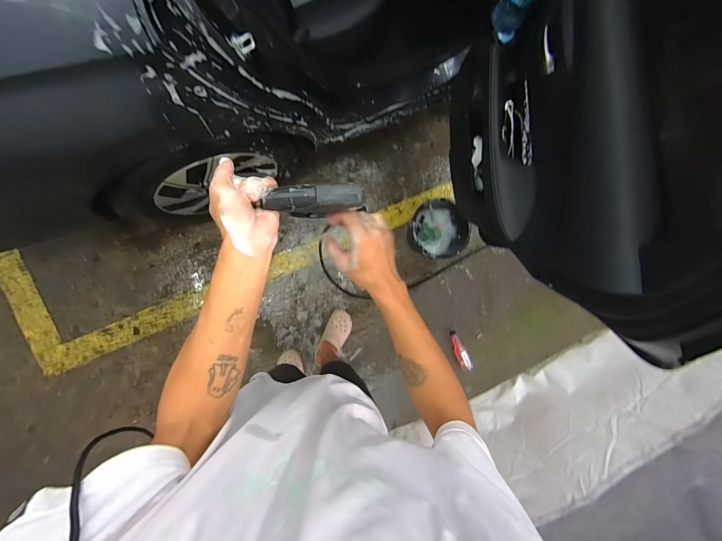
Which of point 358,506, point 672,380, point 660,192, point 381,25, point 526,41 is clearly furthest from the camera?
point 381,25

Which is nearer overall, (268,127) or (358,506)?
(358,506)

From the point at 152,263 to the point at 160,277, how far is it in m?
0.07

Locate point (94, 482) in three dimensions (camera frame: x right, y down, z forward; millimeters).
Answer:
(-230, 183, 266)

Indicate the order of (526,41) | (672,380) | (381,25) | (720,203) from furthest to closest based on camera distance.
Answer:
(381,25) → (672,380) → (526,41) → (720,203)

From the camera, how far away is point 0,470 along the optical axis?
126.5 cm

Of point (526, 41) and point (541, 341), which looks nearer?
point (526, 41)

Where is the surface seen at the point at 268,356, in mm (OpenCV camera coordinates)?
(-422, 391, 1408)

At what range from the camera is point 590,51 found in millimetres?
559

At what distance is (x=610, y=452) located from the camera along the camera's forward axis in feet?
2.46

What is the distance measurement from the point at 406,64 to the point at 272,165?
625 millimetres

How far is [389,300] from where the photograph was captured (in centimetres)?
46.4

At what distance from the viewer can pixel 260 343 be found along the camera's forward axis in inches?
55.48

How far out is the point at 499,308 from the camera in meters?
1.58

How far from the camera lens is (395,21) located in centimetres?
103.2

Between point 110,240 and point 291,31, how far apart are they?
1134 mm

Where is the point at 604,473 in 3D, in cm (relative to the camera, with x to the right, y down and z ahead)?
(54.9, 45.9, 69.7)

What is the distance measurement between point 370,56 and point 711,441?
1.40 metres

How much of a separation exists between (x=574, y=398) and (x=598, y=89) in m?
0.93

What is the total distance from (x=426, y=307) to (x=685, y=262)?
113.4 centimetres

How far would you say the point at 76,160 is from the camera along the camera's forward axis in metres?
0.77

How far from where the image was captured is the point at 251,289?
0.38m

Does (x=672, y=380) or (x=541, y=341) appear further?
(x=541, y=341)
